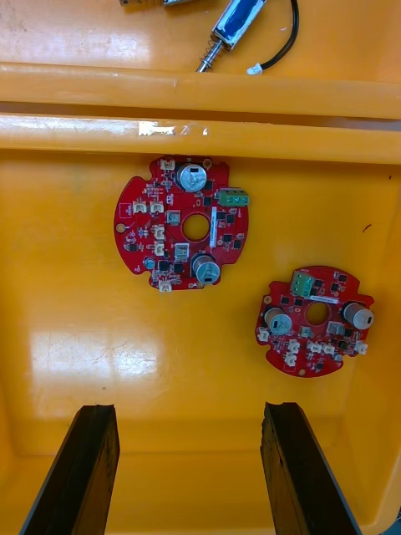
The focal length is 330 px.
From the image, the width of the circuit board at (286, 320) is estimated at 87 mm.
